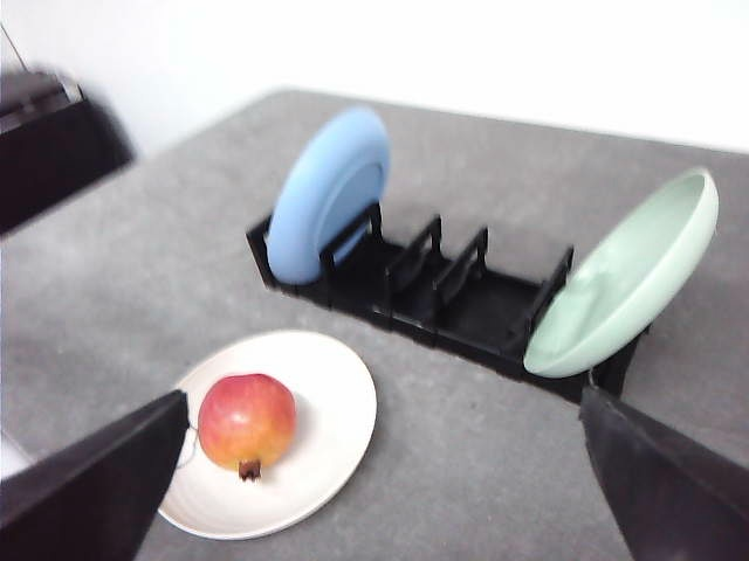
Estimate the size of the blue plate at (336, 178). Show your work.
True size ≈ 18.5 cm
Edge pixels: (269, 265), (382, 123)
Apparent size = √((382 - 269)² + (265 - 123)²) = 181 px
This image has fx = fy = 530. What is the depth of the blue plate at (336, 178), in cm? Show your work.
Distance = focal length × true size / apparent size = 530 × 18.5 / 181 = 54.2 cm
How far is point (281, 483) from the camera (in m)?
0.429
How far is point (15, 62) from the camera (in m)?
1.866
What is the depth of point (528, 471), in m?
0.411
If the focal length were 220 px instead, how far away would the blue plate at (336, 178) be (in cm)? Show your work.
Distance = focal length × true size / apparent size = 220 × 18.5 / 181 = 22.5 cm
